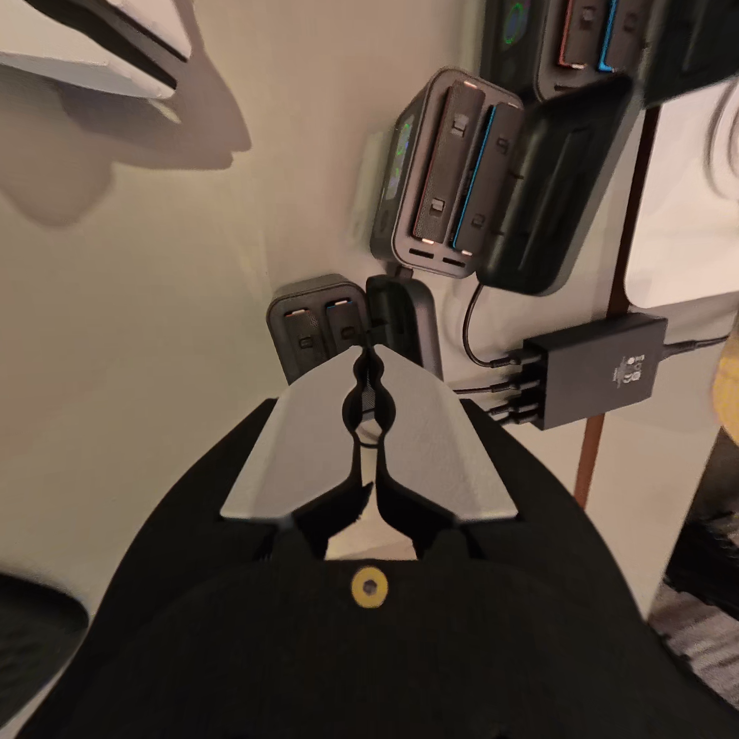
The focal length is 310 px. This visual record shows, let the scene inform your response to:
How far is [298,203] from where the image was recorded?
169 mm

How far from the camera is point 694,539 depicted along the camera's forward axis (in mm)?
1658

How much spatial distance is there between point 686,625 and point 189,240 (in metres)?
3.799

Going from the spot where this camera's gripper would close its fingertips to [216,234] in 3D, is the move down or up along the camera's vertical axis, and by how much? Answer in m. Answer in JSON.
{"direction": "up", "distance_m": 0.064}

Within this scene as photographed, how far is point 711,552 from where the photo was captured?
1.583m

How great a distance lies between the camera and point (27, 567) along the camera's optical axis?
8.29 inches

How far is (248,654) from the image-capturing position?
43mm

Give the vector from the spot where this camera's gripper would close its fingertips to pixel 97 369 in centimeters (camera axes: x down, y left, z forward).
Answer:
(0.8, 15.5, 3.3)

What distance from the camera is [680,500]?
1.210 ft

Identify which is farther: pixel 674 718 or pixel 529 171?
pixel 529 171

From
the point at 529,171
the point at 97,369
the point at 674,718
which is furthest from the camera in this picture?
the point at 97,369

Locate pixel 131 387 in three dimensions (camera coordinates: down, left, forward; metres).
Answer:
(0.011, 0.142, 0.184)

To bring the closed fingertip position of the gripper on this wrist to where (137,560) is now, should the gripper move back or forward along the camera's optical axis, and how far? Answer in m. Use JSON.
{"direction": "back", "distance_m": 0.087}

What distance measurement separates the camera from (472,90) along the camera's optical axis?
4.72 inches

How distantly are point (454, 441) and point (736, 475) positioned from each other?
2580 mm

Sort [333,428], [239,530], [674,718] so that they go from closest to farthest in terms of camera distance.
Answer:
[674,718], [239,530], [333,428]

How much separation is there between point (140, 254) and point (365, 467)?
19.8 cm

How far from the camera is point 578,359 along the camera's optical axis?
22.0 cm

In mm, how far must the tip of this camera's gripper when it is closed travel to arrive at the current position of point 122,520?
217

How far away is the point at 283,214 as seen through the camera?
6.67 inches

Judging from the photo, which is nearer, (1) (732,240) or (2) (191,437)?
(2) (191,437)

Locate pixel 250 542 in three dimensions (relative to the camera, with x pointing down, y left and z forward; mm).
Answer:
(33, 23, 59)

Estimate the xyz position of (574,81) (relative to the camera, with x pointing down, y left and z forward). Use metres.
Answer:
(-0.123, -0.087, 0.132)

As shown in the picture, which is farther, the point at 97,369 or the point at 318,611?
the point at 97,369

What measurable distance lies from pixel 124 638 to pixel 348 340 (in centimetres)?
11.7

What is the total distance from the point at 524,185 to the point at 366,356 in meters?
0.113

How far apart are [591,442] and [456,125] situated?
299mm
